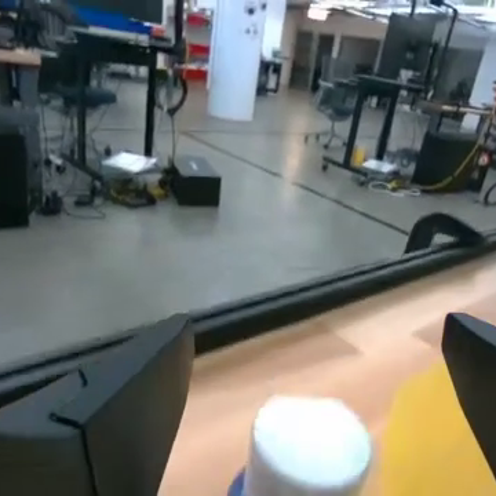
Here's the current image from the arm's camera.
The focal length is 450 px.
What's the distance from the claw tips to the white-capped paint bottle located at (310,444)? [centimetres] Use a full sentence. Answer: The straight-line distance between the gripper tips and the white-capped paint bottle located at (310,444) is 2.6 cm.
